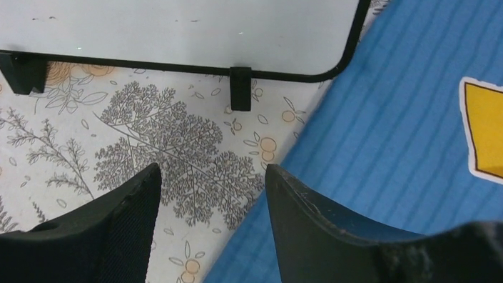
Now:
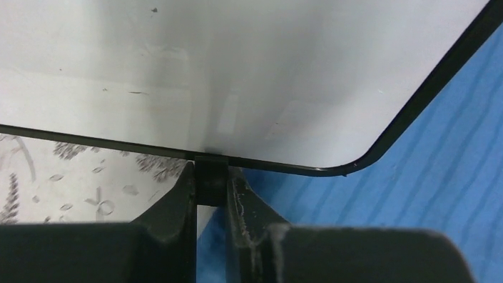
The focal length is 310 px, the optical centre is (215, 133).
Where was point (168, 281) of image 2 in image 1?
on the gripper
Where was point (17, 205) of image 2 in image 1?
hidden
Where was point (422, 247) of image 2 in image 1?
on the gripper
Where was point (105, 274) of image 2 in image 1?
on the gripper
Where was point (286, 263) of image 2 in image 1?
on the gripper
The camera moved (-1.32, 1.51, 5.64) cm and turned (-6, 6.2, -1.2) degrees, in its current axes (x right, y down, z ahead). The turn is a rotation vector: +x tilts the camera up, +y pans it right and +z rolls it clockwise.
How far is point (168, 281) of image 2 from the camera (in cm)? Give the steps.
In image 1: it moves with the camera, so can't triangulate
Depth ≈ 5.4 cm
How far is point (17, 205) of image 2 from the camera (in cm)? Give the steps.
In image 1: hidden, so can't triangulate
Depth ≈ 15.4 cm
